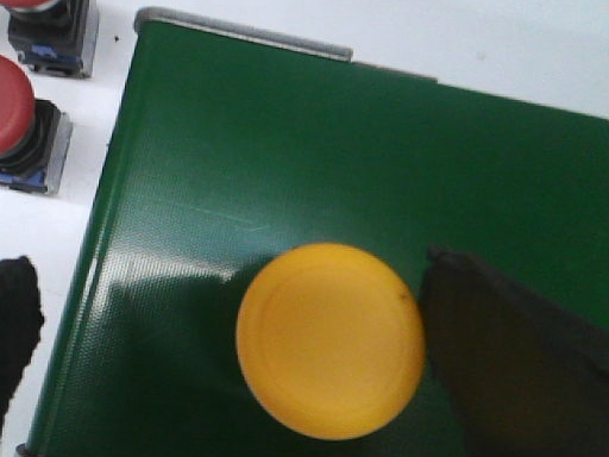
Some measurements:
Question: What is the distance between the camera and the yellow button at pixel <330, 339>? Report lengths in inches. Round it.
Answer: 5 inches

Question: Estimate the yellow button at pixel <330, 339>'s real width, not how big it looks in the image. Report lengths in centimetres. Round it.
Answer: 4 centimetres

